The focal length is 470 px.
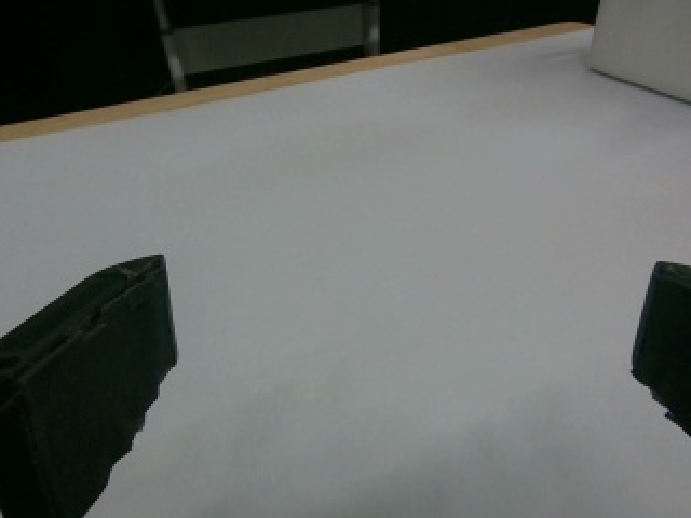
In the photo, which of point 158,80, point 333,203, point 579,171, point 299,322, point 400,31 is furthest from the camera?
point 400,31

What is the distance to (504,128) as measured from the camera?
14.06 inches

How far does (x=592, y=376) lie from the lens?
18.1cm

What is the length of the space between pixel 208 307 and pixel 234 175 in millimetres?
122

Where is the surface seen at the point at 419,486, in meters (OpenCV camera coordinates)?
(0.024, 0.074, 0.152)

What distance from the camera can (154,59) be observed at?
1.59 metres

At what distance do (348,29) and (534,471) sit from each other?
193.7 centimetres

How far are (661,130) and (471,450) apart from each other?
12.46 inches

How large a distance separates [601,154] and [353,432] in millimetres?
269

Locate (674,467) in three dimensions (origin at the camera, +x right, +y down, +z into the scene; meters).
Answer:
(0.111, 0.070, 0.153)

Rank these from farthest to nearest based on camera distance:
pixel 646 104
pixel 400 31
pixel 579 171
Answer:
1. pixel 400 31
2. pixel 646 104
3. pixel 579 171

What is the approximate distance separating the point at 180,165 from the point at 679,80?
15.91 inches

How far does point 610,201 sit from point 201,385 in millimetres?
247

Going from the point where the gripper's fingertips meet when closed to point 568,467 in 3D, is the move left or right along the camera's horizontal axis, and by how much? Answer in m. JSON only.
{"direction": "right", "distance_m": 0.062}

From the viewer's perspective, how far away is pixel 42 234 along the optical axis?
0.879 ft

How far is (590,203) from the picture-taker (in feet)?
0.90

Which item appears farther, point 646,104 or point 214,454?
point 646,104

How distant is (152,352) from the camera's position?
0.268 ft

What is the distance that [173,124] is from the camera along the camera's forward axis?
382mm

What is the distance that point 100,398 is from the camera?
0.07 meters

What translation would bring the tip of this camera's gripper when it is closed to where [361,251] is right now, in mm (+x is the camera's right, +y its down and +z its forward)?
(-5, -12, 133)

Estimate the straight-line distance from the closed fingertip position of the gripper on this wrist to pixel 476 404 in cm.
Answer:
8.5

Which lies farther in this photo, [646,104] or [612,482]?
[646,104]

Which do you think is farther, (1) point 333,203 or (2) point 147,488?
(1) point 333,203

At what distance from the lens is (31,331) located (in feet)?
0.21

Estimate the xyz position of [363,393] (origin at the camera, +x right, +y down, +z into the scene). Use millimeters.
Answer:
(7, 52, 180)

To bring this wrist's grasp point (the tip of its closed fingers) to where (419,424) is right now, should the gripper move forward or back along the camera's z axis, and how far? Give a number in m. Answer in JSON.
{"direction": "forward", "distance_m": 0.056}
